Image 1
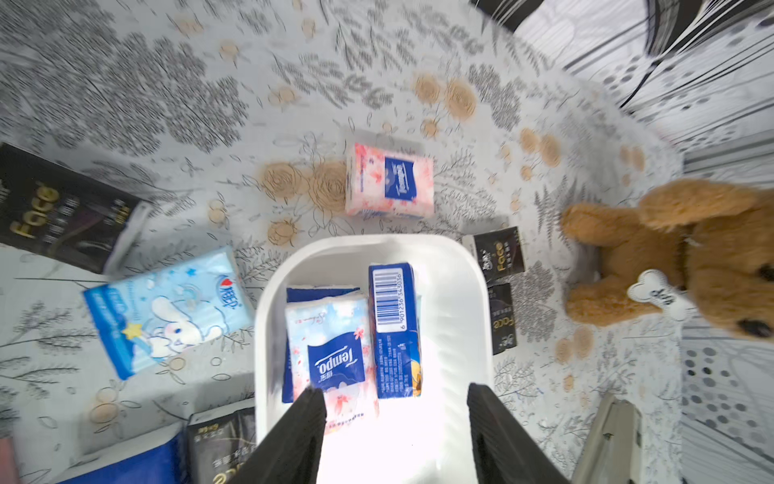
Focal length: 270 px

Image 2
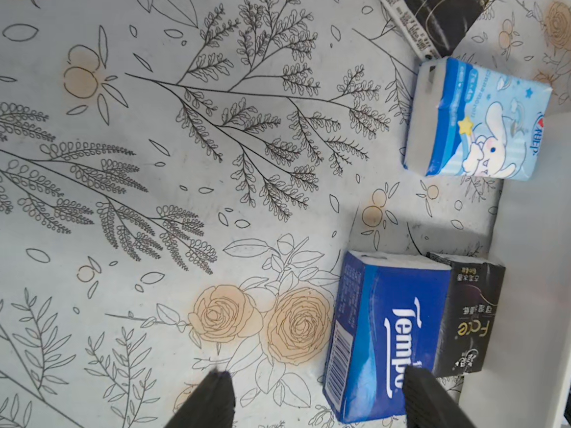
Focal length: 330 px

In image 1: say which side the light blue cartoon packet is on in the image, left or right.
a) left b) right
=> a
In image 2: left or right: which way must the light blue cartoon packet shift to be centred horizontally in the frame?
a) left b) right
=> a
